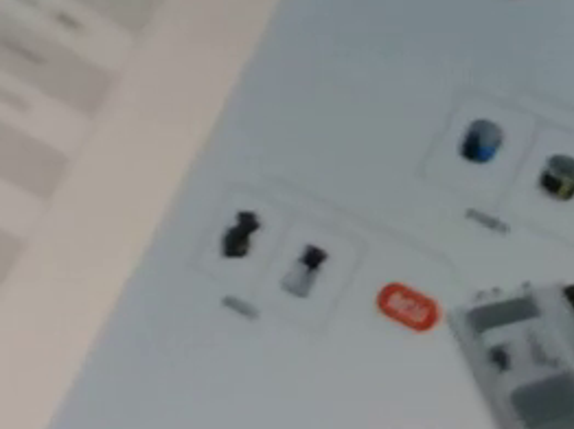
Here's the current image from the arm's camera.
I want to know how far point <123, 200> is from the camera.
Approx. 24.8 cm

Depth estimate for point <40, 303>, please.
Approx. 24.8 cm

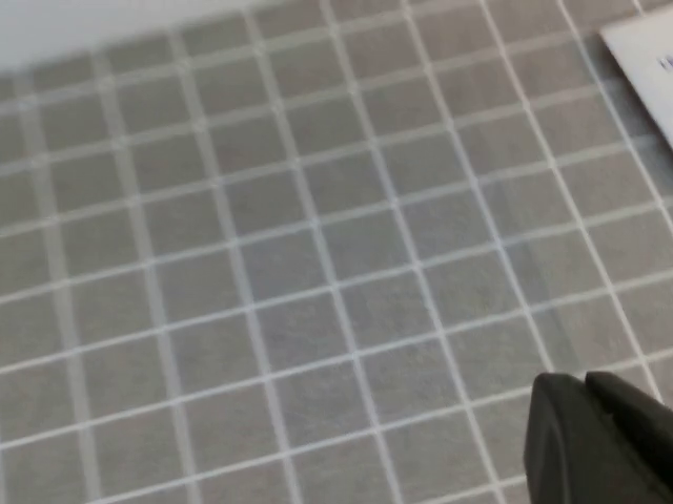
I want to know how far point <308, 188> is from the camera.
Approx. 38.6 cm

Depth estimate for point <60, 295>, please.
Approx. 36.9 cm

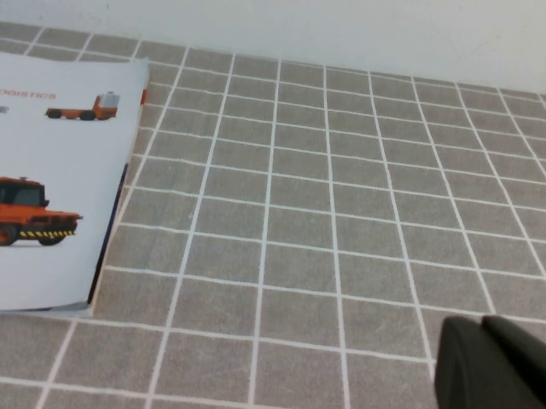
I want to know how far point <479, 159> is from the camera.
Approx. 45.8 cm

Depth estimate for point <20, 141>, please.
Approx. 39.1 cm

